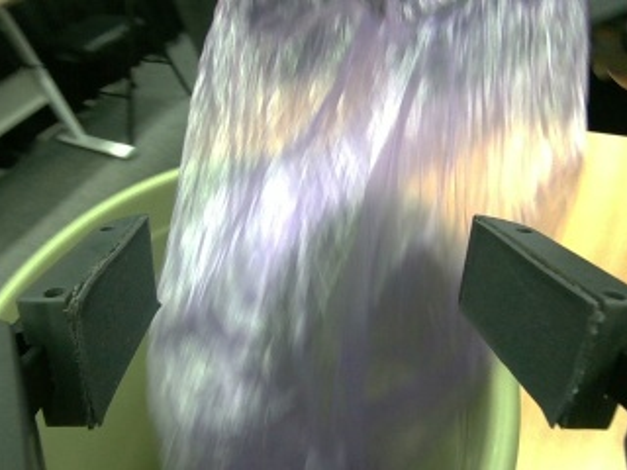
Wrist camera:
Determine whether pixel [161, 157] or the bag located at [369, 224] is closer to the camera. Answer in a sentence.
Weighing pixel [161, 157] against the bag located at [369, 224] for camera distance, the nearer is the bag located at [369, 224].
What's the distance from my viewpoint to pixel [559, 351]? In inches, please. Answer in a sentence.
Pixel [559, 351] appears at a camera distance of 3.0 in.
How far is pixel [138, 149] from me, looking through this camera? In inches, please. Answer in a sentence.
The distance between the lens and pixel [138, 149] is 71.3 in.
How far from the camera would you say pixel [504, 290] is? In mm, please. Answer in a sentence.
The distance between the lens and pixel [504, 290] is 91 mm.
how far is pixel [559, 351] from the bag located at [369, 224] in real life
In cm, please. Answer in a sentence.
As the crow flies, the bag located at [369, 224] to pixel [559, 351] is 6.2 cm.
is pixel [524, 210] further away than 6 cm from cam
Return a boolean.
True
